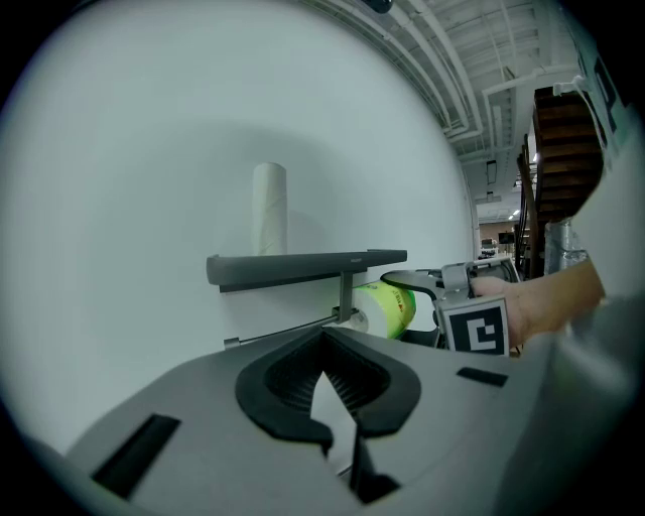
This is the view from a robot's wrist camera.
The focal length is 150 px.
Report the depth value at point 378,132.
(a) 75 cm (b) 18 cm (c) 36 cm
(c)
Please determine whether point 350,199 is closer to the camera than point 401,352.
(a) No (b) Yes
(a)
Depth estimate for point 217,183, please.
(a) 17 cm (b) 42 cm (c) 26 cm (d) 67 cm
(a)
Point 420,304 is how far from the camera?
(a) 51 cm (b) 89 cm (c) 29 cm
(a)
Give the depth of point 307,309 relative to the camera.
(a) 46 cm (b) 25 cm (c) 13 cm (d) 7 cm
(b)
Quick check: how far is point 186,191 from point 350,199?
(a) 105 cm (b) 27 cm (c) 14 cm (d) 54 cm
(b)
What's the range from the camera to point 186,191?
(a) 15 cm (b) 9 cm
(a)
